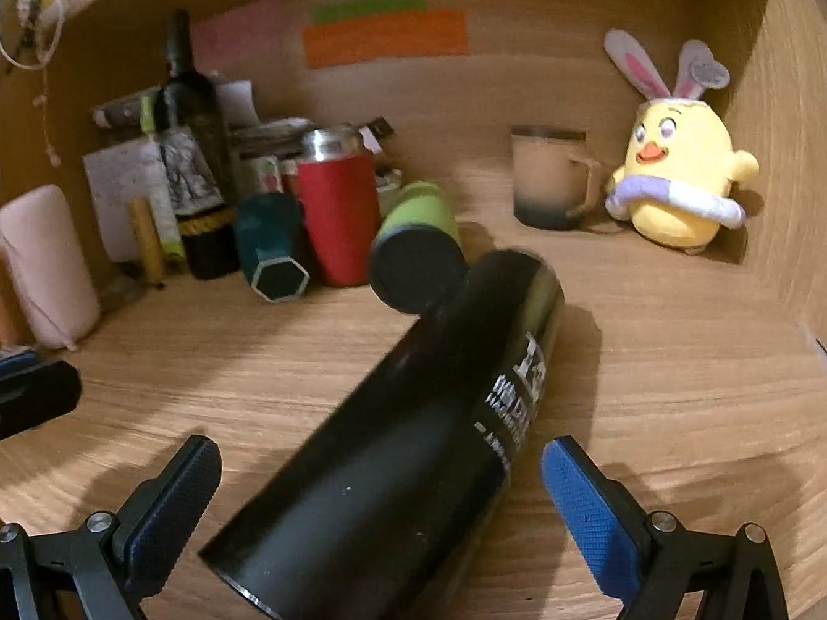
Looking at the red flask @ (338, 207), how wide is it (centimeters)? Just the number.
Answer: 6.0
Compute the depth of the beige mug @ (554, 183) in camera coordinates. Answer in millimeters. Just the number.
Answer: 356
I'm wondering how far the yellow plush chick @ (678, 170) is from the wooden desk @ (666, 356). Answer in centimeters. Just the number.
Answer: 22.4
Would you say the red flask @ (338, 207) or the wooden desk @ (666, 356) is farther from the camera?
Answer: red flask
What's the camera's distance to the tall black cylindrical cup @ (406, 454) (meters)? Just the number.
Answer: 0.097
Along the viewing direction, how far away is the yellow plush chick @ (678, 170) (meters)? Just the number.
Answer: 0.266
